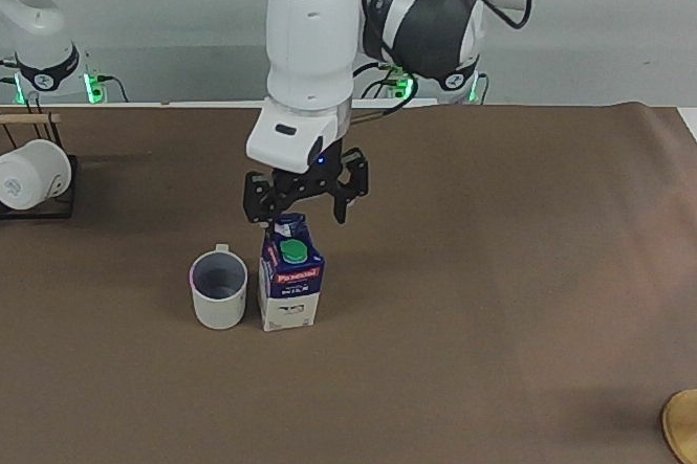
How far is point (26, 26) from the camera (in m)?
1.180
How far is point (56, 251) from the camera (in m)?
1.045
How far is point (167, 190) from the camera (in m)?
1.129
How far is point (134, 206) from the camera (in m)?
1.103
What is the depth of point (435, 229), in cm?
108.7
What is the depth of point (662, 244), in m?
1.076
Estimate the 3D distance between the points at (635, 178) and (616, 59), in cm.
104.6
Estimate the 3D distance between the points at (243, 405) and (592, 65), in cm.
173.5
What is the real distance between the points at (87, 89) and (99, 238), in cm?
43.5
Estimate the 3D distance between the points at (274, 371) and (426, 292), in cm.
27.8
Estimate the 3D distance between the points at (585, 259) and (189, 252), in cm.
64.7
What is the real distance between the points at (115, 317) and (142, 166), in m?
0.308
